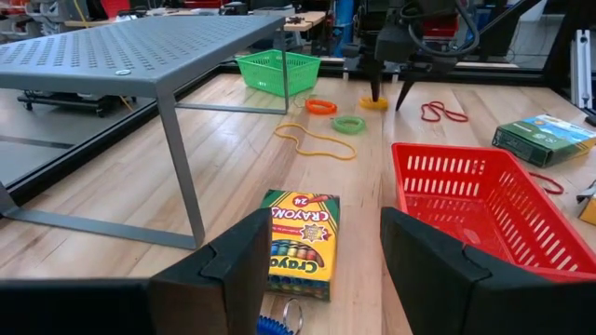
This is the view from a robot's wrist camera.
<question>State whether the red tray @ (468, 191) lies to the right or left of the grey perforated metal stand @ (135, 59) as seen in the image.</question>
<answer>right</answer>
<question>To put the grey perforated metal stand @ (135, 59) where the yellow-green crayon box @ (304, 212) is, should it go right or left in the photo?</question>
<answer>right</answer>
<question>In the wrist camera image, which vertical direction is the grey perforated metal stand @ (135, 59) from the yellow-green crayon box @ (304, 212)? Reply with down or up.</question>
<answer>up</answer>
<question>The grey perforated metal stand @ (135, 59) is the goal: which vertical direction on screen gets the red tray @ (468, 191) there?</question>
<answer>up</answer>
